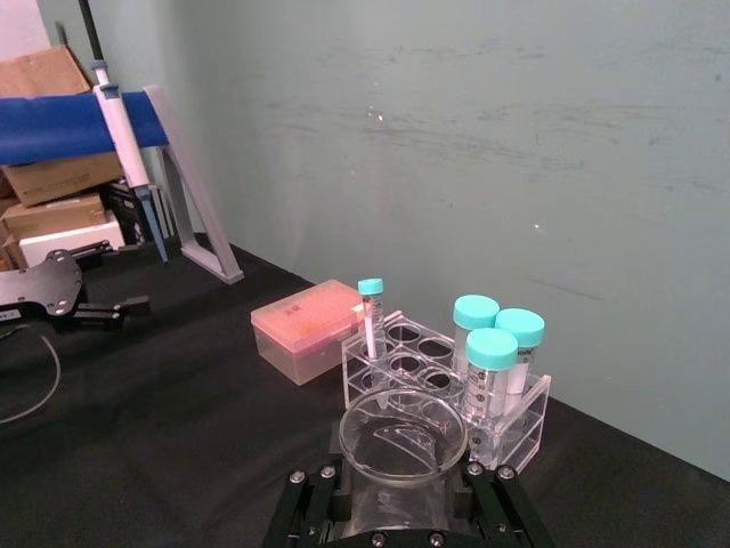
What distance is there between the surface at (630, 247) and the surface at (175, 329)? 59.9 centimetres
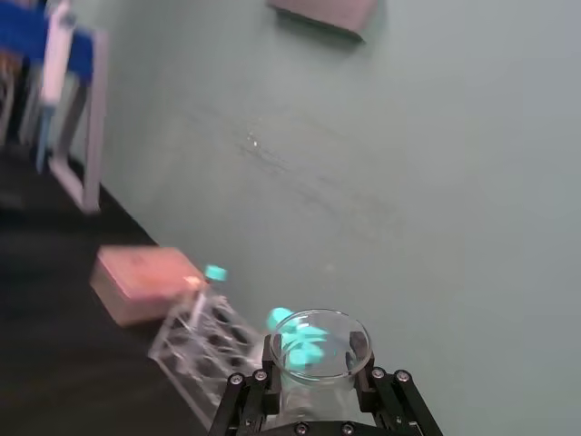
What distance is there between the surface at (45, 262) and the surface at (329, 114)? 57.1 centimetres
